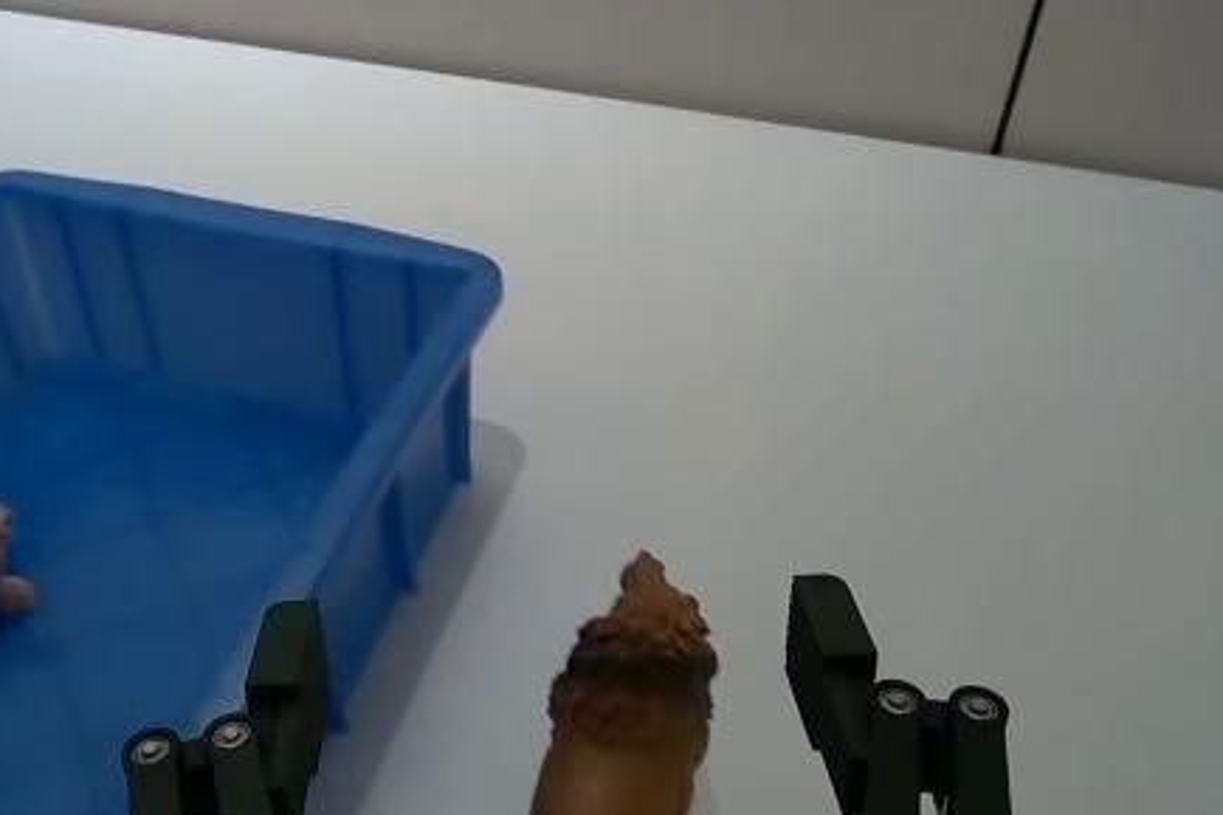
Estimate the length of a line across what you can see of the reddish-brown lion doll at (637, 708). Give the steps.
Physical size: about 3.3 cm
Edge pixels: (549, 694), (710, 720)
Size in the image = sqrt((710 - 549)^2 + (720 - 694)^2) = 163 px
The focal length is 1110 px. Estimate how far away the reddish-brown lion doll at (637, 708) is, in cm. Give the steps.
Distance from the camera = focal length * physical size / size in the image = 1110 * 3.3 / 163 = 22.5 cm
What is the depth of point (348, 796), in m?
0.268
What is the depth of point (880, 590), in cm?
32.3
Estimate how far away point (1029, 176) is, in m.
0.501
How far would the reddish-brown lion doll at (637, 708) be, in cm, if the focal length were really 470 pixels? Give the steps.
Distance from the camera = focal length * physical size / size in the image = 470 * 3.3 / 163 = 9.5 cm
